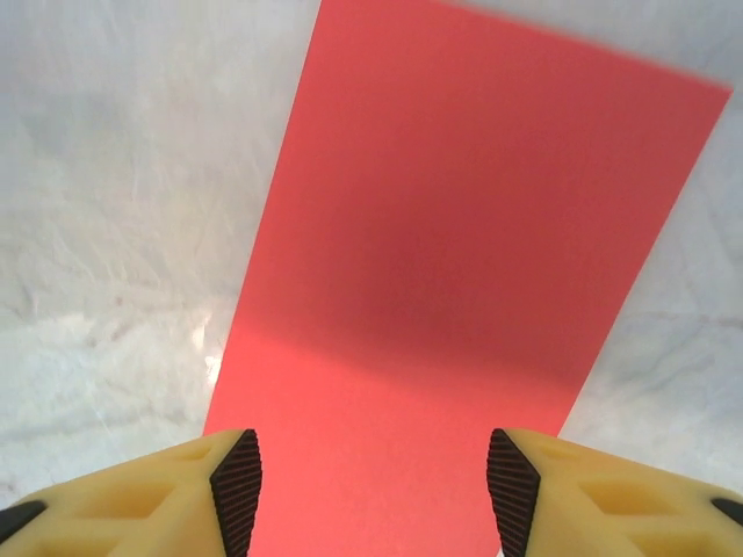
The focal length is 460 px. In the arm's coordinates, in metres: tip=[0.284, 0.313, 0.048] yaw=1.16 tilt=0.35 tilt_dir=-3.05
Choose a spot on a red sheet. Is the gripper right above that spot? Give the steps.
Red sheet: pixel (483, 168)
Spot straight below the gripper: (395, 382)
Offset right in the image: about 0.023 m
Offset up in the image: about 0.058 m
Image right, in the arm's axes = (cos(yaw), sin(yaw)) = (cos(1.16), sin(1.16)) = (0.399, 0.917)
Image up, in the arm's axes = (-sin(yaw), cos(yaw)) = (-0.917, 0.399)
Move = offset right * image right + offset up * image up = 0.023 * (0.399, 0.917) + 0.058 * (-0.917, 0.399) = (-0.044, 0.044) m
New position = tip + move = (0.284, 0.313) + (-0.044, 0.044) = (0.240, 0.357) m
Length of the move = sqrt((-0.044)^2 + 0.044^2) = 0.062 m
Lined up (within 0.02 m)? 0.062 >= 0.02, so no
